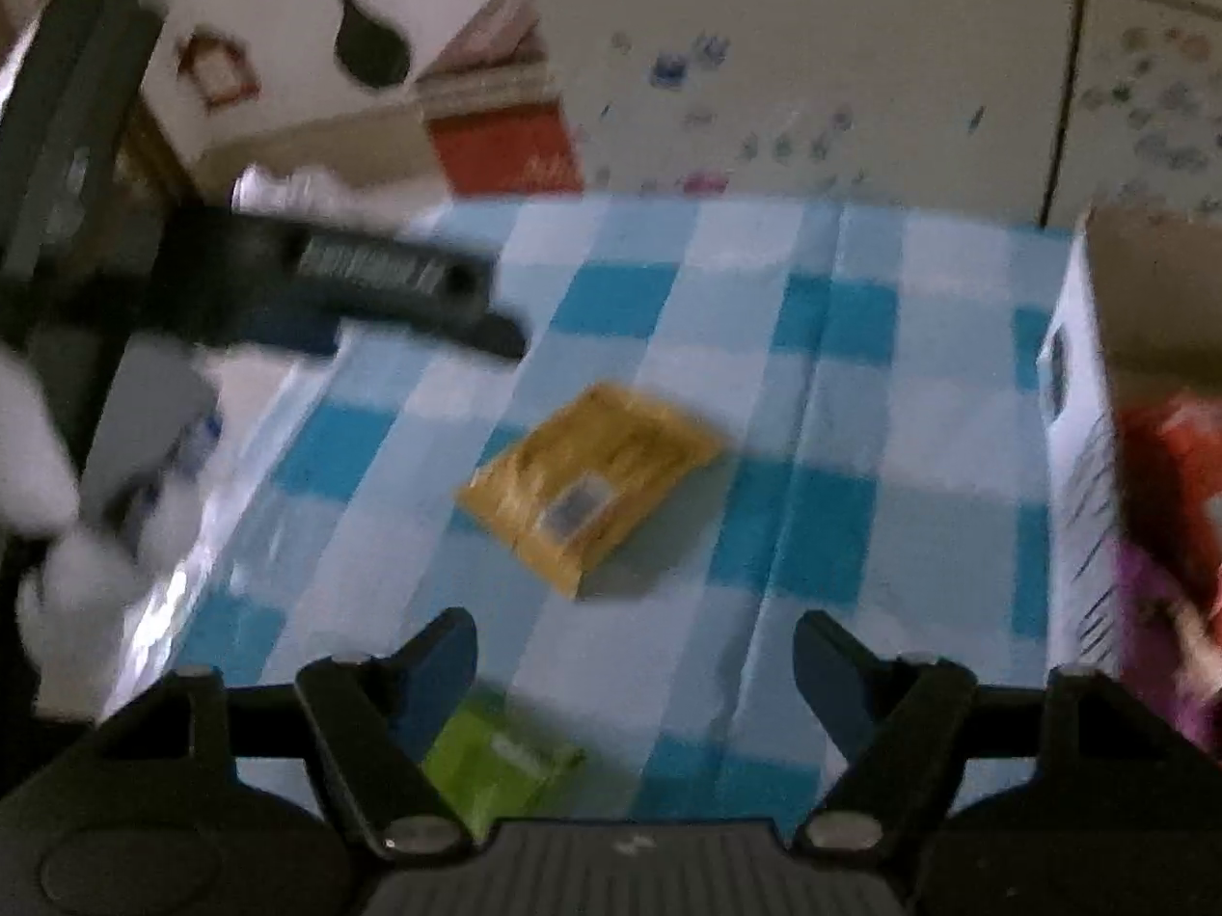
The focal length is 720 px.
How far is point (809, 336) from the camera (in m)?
0.31
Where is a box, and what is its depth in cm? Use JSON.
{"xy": [1169, 303], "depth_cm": 22.9}
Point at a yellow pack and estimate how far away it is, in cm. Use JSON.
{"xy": [563, 495], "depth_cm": 26.8}
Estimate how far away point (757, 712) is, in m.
0.22
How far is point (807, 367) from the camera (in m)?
0.30
